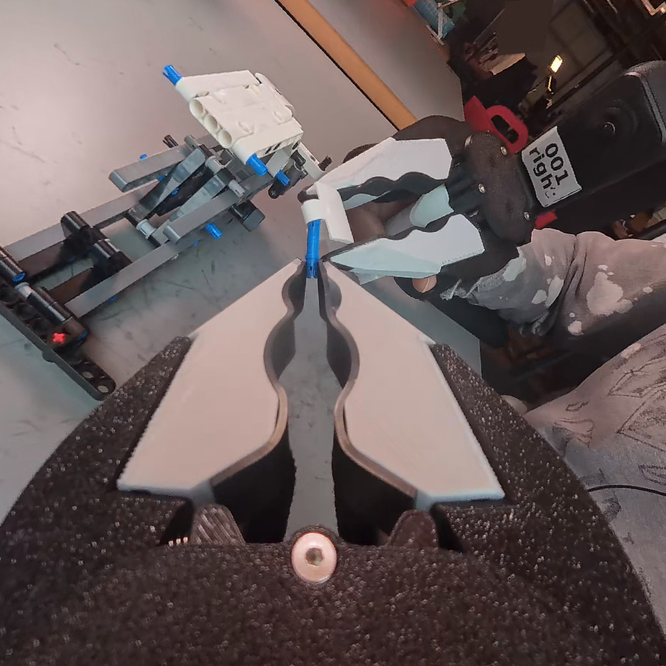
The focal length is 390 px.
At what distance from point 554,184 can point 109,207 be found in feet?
0.818

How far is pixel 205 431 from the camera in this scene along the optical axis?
2.90 inches

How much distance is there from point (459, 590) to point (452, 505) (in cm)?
1.5

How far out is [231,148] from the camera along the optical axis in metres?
0.154

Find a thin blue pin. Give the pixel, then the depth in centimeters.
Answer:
[312,240], 14.9 centimeters

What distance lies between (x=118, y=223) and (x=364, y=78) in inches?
22.30

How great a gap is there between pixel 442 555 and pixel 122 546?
45 mm

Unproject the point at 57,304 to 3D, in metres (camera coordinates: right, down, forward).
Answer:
(-0.107, -0.012, 0.145)

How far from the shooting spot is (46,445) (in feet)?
0.451

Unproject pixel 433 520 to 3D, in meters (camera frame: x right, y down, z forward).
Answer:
(0.015, 0.028, 0.063)

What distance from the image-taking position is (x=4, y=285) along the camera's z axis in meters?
0.139

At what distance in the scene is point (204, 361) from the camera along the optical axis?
89 millimetres

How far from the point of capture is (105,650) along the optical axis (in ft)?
0.148

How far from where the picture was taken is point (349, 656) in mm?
46

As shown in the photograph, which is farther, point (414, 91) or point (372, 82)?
point (414, 91)

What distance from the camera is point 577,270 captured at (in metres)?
0.397
